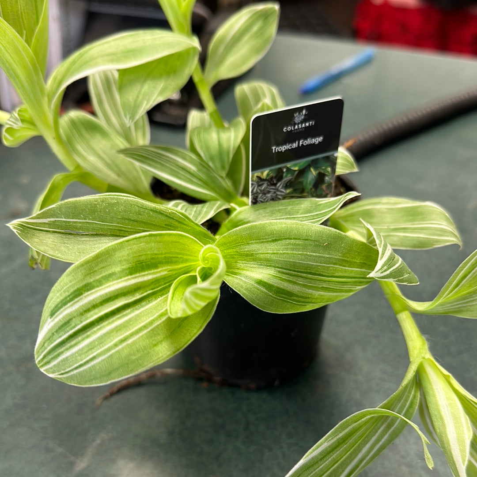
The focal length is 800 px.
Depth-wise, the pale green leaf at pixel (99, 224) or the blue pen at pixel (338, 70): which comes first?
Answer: pale green leaf
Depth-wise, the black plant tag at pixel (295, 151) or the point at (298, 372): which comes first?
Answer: black plant tag at pixel (295, 151)
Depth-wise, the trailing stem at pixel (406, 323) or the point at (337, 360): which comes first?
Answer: trailing stem at pixel (406, 323)
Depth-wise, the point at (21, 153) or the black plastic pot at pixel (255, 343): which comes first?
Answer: black plastic pot at pixel (255, 343)
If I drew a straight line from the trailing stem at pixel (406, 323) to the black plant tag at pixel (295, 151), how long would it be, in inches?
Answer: 4.2
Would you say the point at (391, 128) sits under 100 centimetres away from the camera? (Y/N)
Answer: Y.
